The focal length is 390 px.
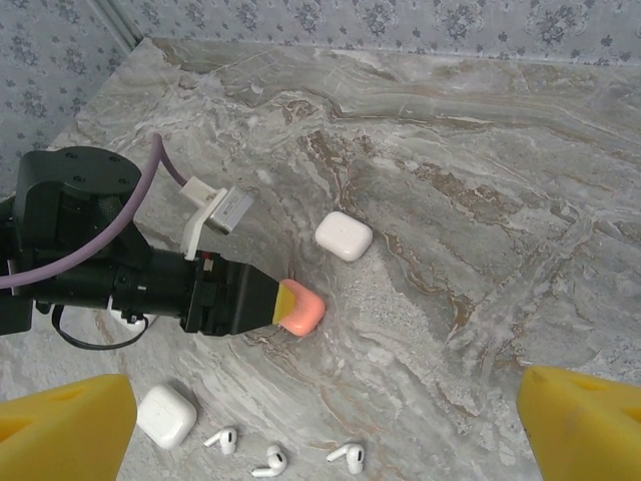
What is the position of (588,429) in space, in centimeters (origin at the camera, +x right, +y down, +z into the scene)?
(4.9, 3.5, 7.1)

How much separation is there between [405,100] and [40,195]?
1.400ft

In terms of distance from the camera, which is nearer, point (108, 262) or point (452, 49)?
point (108, 262)

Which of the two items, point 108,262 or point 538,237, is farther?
point 538,237

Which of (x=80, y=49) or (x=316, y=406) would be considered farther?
(x=80, y=49)

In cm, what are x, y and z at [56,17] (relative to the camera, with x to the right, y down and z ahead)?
(-47.3, -39.6, 69.0)

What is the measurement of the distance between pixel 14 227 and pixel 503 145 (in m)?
0.46

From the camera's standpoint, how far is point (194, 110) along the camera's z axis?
2.019ft

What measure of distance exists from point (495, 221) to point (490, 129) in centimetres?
12.7

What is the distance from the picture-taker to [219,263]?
1.032 ft

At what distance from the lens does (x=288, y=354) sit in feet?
1.27

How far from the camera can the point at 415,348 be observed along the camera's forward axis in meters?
0.36

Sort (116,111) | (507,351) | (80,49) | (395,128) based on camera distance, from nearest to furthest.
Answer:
1. (507,351)
2. (395,128)
3. (116,111)
4. (80,49)

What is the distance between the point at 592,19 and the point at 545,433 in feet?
1.70

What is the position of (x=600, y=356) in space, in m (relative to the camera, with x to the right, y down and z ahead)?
(0.229, 0.096, 0.319)

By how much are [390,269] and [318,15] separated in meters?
0.42

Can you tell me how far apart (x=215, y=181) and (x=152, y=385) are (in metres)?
0.26

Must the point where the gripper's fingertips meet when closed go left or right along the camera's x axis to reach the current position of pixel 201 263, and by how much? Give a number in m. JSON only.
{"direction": "left", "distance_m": 0.095}

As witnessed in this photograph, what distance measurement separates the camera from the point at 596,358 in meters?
0.32

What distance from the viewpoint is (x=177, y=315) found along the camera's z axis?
0.31 m

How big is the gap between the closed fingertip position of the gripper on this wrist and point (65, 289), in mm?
242

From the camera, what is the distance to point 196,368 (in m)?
0.40

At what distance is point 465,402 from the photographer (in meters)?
0.33

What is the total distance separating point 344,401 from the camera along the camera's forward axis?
352 mm

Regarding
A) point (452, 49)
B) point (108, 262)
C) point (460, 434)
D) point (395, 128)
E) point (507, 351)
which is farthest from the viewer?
point (452, 49)

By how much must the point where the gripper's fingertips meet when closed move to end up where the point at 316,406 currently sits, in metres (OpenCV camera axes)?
(-0.006, 0.116, 0.262)

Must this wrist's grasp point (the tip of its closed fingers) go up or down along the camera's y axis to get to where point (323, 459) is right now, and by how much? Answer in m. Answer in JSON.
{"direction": "down", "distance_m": 0.151}
